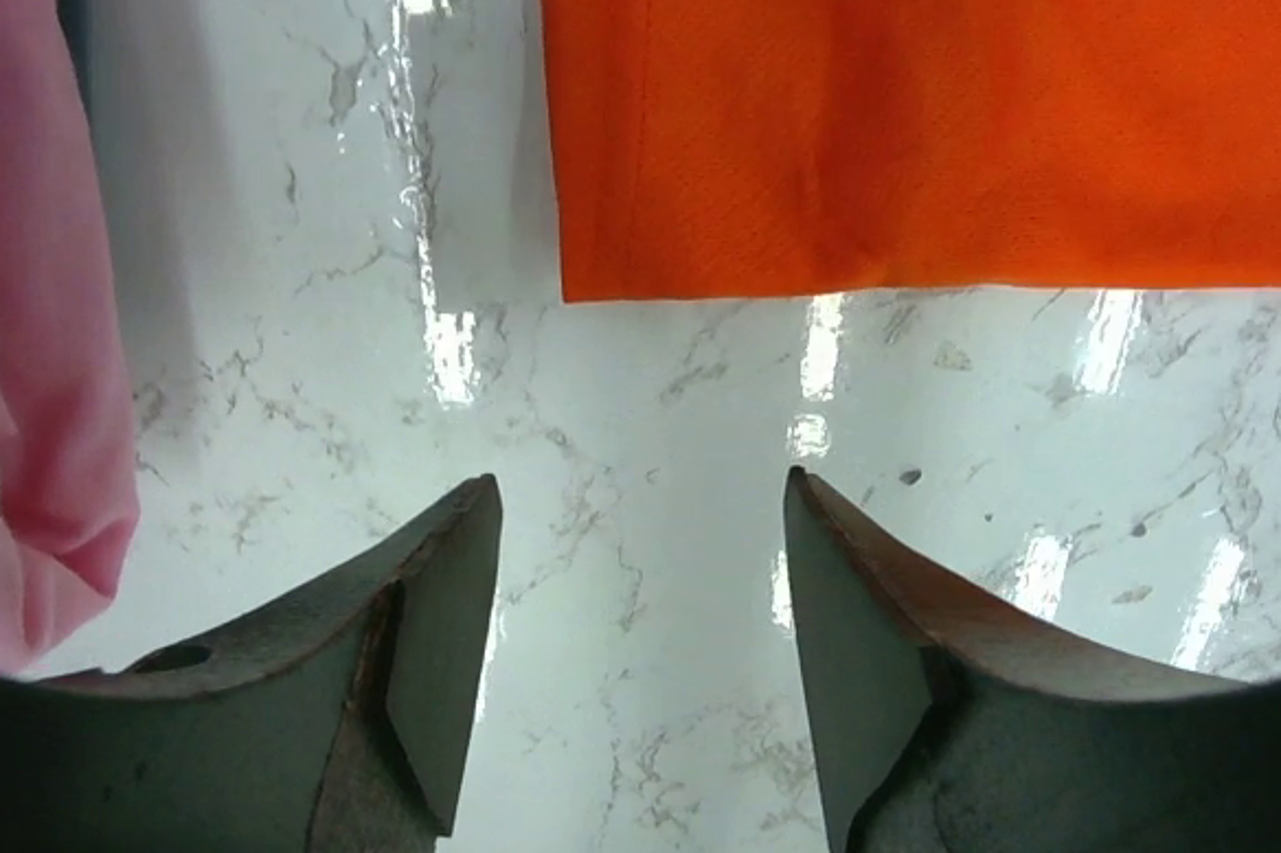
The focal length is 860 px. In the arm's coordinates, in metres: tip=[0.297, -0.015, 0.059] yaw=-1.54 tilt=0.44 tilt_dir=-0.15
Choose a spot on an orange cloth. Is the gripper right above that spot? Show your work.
Orange cloth: at (836, 71)
Going straight down, the gripper lands at: (620, 374)
Gap right in the image ≈ 0.041 m
Gap up in the image ≈ 0.065 m
Image right, in the arm's axes = (cos(yaw), sin(yaw)) = (cos(-1.54), sin(-1.54)) = (0.031, -1.000)
Image up, in the arm's axes = (-sin(yaw), cos(yaw)) = (1.000, 0.031)
Move = gap right * image right + gap up * image up = 0.041 * (0.031, -1.000) + 0.065 * (1.000, 0.031) = (0.066, -0.039) m
Target = tip + move = (0.297, -0.015) + (0.066, -0.039) = (0.363, -0.054) m
Distance to move = sqrt(0.066^2 + (-0.039)^2) = 0.077 m
Lined up (within 0.02 m)? 0.077 >= 0.02, so no
